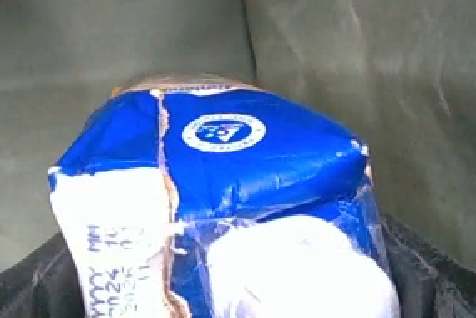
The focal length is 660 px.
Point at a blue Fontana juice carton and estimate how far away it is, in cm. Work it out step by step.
Position in the image: (216, 205)
Edge pixels: (83, 293), (380, 239)
Span in pixels = sqrt((380 - 83)**2 + (293 - 239)**2) = 302 px
Actual span ~ 5.1 cm
Distance from the camera = focal length * actual span / span in pixels = 660 * 5.1 / 302 = 11.1 cm
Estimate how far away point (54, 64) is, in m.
0.33
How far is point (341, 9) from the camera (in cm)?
22.1
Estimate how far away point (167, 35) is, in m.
0.34
